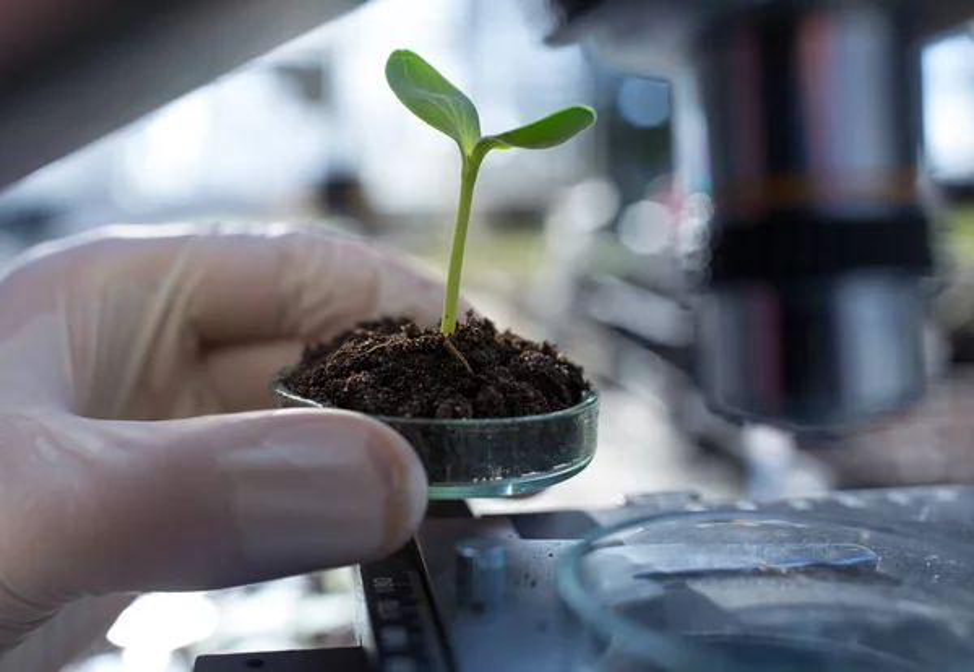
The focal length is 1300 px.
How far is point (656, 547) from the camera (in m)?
0.217
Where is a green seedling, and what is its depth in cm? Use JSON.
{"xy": [471, 143], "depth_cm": 23.4}
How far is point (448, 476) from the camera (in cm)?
21.1
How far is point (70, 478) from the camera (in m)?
0.226
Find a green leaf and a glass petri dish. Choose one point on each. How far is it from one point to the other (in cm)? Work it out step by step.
Green leaf: at (546, 130), depth ≈ 21.9 cm
Glass petri dish: at (492, 447), depth ≈ 20.8 cm
Offset across the image ≈ 5.3 cm
Depth offset = 21.9 − 20.8 = 1.1 cm
Distance = √(offset across the image² + depth offset²) = √(5.3² + 1.1²) = 5.4 cm
